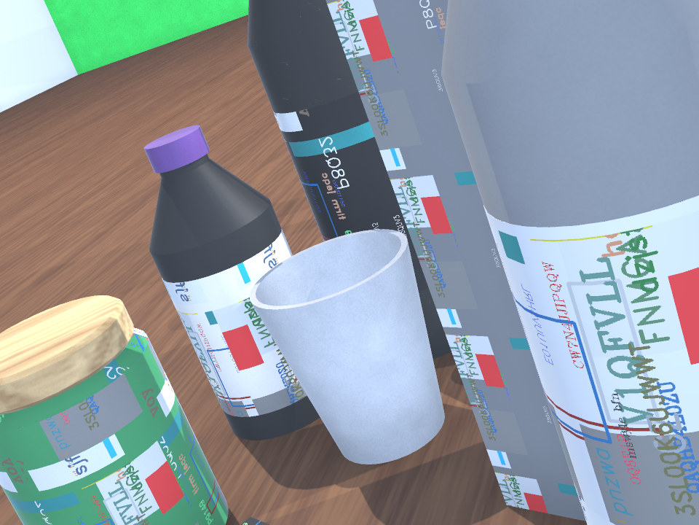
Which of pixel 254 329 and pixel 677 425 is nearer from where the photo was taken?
pixel 677 425

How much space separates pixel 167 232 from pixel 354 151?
101 mm

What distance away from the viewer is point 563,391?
242 mm

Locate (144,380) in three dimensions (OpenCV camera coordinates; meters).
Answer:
(-0.085, 0.049, 0.391)

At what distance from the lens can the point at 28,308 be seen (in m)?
0.90

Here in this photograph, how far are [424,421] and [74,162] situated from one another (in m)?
1.40

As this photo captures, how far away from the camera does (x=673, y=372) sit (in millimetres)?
219

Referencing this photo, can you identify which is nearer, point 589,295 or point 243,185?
point 589,295

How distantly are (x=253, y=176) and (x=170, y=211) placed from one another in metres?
0.62

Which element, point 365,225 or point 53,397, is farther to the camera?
point 365,225

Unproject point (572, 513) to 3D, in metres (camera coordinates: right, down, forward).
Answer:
(0.083, 0.094, 0.352)

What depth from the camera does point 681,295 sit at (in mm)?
211

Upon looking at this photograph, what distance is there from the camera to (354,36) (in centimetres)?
30.7

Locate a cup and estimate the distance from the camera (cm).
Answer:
[357, 342], 40.5 cm

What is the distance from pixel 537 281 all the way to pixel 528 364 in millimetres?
107

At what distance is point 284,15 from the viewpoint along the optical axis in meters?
0.46

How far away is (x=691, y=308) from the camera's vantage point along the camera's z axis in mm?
212

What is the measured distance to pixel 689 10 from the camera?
19.2 cm
